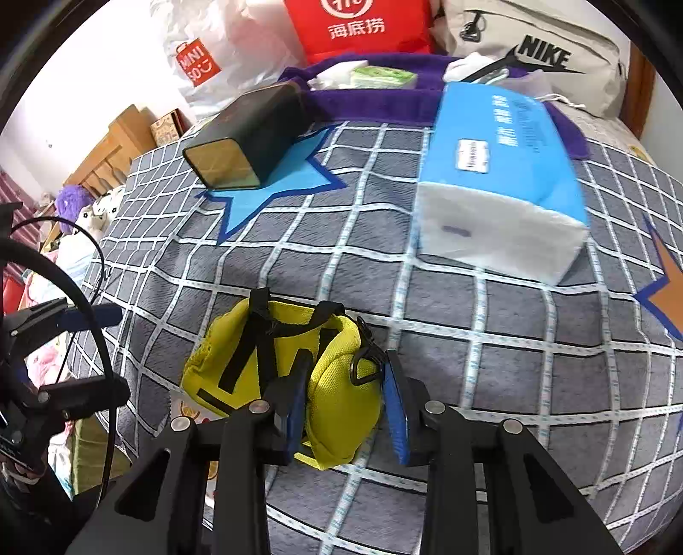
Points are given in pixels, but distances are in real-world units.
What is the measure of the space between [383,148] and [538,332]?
189 millimetres

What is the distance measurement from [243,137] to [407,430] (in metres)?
0.224

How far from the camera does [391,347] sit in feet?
0.417

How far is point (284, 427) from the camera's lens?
0.230 ft

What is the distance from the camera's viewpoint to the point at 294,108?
221 millimetres

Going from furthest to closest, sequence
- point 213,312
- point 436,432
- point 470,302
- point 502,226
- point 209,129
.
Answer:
point 209,129 > point 213,312 > point 470,302 > point 502,226 > point 436,432

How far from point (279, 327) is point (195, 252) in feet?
0.398

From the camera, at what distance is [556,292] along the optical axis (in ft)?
0.379

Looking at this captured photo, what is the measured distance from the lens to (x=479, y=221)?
0.108 meters

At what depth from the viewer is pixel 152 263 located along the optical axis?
0.189 meters

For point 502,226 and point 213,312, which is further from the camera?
point 213,312

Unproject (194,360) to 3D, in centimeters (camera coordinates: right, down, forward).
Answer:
(-8.4, 3.8, 12.3)

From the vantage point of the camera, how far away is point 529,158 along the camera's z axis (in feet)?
0.307

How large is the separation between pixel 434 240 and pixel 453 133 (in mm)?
61

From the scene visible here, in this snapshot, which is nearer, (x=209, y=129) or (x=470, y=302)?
(x=470, y=302)

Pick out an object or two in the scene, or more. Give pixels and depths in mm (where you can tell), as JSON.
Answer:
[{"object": "grey checked bedspread", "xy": [470, 376], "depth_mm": 112}, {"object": "blue tissue pack", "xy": [500, 171], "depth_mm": 95}, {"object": "Nike bag", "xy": [542, 56]}, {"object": "purple towel", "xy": [376, 107], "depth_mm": 216}, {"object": "dark rectangular tin", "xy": [248, 137], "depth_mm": 182}, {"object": "small yellow pouch", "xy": [337, 384], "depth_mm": 99}]

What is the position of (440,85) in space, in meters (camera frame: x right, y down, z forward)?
(0.121, -0.266, 0.248)

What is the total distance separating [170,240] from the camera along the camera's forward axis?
0.661 feet
